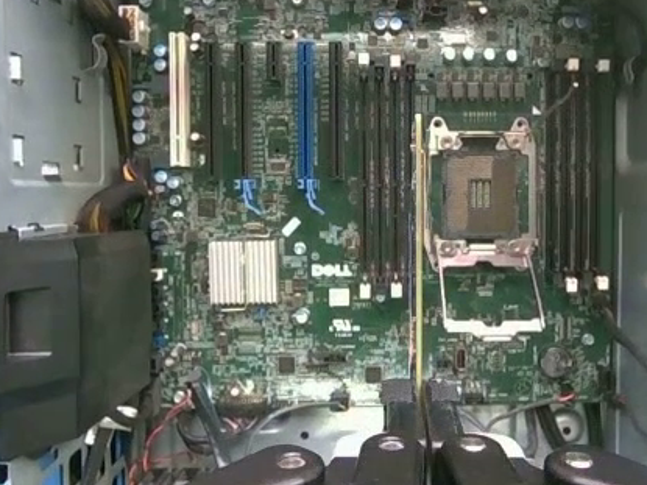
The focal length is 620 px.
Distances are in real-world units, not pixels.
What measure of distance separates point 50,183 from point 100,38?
0.318 feet

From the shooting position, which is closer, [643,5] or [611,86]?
[643,5]

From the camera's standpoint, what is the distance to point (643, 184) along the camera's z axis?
14.20 inches

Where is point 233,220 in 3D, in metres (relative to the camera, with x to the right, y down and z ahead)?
(-0.059, -0.015, 0.419)

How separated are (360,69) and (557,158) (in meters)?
0.144

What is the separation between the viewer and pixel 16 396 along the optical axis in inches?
11.54

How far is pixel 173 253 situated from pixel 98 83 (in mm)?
117

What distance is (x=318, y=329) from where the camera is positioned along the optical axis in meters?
0.421

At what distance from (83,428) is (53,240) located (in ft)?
0.315

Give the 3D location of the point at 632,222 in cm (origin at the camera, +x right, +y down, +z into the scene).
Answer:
(19.9, -1.3, 37.6)

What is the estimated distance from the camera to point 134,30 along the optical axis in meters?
0.389

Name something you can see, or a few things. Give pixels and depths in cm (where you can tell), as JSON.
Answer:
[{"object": "processor socket", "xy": [482, 206], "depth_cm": 40.3}, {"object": "motherboard", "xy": [282, 361], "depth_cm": 42.3}, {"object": "black shroud", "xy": [19, 328], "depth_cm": 29.4}, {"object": "gpu", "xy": [415, 283]}]

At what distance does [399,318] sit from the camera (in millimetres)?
416

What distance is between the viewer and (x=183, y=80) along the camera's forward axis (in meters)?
0.404

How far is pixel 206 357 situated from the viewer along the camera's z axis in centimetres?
42.9

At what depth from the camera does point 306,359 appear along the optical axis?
0.423 metres

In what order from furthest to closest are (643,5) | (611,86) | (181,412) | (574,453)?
1. (181,412)
2. (611,86)
3. (643,5)
4. (574,453)

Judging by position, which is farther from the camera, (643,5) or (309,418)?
(309,418)
